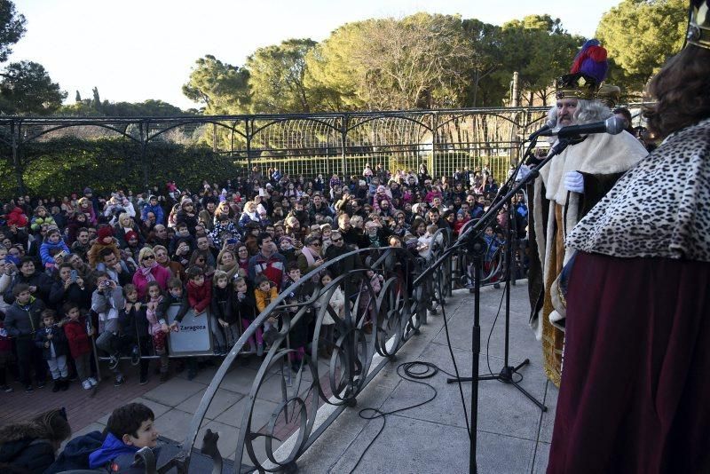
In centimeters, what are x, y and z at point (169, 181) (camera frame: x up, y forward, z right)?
(200, 1823, -668)

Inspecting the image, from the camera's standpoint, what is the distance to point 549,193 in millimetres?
2547

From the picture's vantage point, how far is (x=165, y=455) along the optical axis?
6.60 ft

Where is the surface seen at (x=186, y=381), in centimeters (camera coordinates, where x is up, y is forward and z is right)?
(-161, 564, -188)

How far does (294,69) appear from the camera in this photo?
3506 cm

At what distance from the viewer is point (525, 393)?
9.76 feet

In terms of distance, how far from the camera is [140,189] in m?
17.3

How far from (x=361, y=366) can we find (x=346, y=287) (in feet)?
1.84

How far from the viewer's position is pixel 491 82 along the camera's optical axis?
3089cm

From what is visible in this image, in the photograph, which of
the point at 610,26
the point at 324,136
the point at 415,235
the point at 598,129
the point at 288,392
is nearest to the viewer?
the point at 598,129

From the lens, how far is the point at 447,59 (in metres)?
27.8

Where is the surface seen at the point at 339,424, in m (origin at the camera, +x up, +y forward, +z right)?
(-1.02, 2.76, -0.08)

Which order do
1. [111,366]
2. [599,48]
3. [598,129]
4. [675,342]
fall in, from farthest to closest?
[111,366] > [599,48] > [598,129] > [675,342]

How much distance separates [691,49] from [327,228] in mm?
6476

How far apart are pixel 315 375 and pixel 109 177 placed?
1653 cm

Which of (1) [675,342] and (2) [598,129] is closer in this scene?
(1) [675,342]

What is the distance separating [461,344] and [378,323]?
2.84ft

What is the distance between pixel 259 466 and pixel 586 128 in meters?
1.82

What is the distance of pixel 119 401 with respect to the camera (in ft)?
17.2

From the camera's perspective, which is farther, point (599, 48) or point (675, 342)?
point (599, 48)

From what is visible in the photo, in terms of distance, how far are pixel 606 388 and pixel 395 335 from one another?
247 centimetres

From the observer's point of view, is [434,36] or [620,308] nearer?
[620,308]

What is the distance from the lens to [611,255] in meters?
1.17
